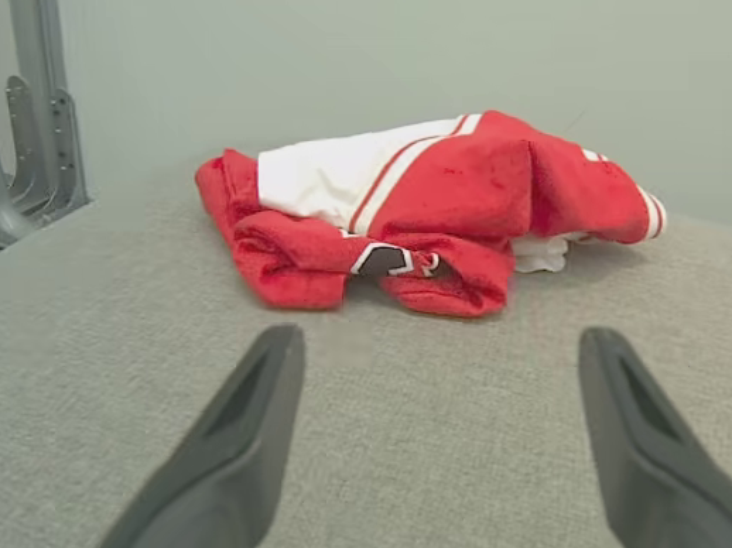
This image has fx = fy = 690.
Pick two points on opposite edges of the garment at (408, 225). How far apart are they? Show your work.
Actual size ≈ 22.0 cm
Edges: (230, 252), (642, 190)
Apparent size = √((642 - 230)² + (252 - 190)²) = 417 px
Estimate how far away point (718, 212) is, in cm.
78.6
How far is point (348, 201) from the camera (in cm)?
33.5
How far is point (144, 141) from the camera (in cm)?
87.4
